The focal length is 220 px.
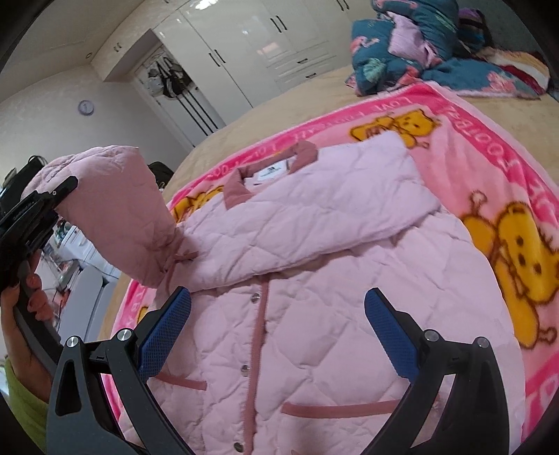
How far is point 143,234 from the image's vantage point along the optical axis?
31.2 cm

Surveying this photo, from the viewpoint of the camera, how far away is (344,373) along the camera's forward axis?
0.154m

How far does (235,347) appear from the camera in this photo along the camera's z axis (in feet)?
0.761

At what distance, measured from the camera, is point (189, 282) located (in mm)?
325

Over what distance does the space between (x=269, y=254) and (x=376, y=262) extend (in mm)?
133

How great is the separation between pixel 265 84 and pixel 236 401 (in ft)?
8.731

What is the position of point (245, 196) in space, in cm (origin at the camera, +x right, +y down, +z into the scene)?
(-7.0, -7.0, 44.3)

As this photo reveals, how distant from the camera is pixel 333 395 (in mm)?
144

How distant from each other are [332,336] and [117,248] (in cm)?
32.3

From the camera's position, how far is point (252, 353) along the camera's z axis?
0.710ft

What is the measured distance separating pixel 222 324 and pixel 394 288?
0.725 feet

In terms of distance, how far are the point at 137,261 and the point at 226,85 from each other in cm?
247.9

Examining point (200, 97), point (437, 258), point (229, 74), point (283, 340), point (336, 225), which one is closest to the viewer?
point (437, 258)

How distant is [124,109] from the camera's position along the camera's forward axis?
6.631 ft

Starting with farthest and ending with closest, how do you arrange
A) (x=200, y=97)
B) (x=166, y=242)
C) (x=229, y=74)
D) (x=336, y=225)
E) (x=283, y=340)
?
1. (x=200, y=97)
2. (x=229, y=74)
3. (x=166, y=242)
4. (x=336, y=225)
5. (x=283, y=340)

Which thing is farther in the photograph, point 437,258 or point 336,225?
point 336,225

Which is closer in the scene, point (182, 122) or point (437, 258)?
point (437, 258)

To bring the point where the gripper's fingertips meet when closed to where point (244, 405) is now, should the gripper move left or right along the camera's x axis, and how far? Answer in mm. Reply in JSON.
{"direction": "left", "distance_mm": 38}

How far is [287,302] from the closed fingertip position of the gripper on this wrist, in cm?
12.6

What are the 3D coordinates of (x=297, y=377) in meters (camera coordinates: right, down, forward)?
(0.019, 0.144, 0.174)

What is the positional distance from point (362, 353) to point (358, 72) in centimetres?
83.4

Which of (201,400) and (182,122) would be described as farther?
(182,122)

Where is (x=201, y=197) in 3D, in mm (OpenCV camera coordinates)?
(-249, -104, 660)

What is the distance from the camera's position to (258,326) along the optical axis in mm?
240

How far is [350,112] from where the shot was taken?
554 millimetres

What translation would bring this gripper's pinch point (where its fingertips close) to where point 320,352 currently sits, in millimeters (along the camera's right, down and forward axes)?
(40, 83, 53)

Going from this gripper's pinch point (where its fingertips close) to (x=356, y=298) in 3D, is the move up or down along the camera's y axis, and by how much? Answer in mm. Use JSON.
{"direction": "down", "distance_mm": 34}
